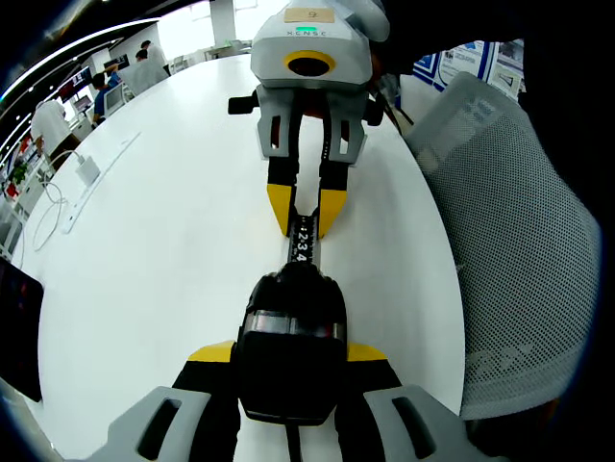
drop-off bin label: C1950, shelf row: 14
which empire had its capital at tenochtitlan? the aztec empire
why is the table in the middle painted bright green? it isn't green, it's white
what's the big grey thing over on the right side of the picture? it's a chair with a grey mesh back.
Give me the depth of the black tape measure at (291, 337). 3.1 in
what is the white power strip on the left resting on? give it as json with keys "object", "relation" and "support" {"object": "white power strip", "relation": "on", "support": "white table"}
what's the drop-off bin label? C1950
